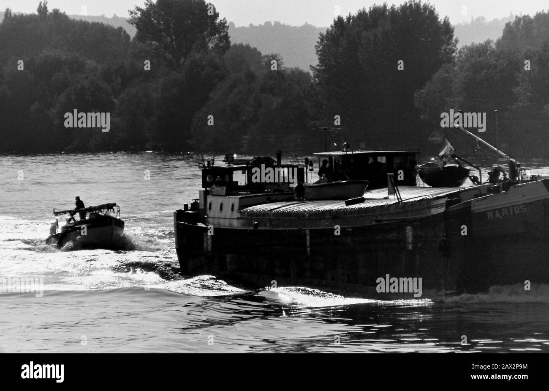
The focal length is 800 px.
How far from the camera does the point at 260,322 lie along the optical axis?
26.5 meters

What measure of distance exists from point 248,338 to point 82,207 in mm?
27647

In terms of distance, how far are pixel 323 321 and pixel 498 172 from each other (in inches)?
348

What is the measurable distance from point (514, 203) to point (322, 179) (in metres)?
12.8

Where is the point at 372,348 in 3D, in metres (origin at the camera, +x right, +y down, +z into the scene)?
(2.71, 4.24, 22.17)

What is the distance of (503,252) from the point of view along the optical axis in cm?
2712

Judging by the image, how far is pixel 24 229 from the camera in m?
56.1

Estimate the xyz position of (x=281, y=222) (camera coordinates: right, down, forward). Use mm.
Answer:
(261, 1087, 31969)

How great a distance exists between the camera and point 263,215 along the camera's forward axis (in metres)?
32.9

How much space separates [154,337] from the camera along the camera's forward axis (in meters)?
24.8

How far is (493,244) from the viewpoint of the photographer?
2717cm

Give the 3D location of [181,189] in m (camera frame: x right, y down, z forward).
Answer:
(-8.79, -0.54, 76.00)

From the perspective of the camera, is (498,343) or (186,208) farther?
(186,208)

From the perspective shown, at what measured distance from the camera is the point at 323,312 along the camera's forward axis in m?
27.5

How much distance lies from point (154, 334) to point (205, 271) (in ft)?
37.5

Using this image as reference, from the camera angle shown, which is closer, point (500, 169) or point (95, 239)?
point (500, 169)

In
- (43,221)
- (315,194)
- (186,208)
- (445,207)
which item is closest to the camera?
(445,207)

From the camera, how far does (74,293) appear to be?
3419cm

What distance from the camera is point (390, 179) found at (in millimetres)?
29953

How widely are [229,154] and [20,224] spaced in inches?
980

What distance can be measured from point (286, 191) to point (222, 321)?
10.9 metres
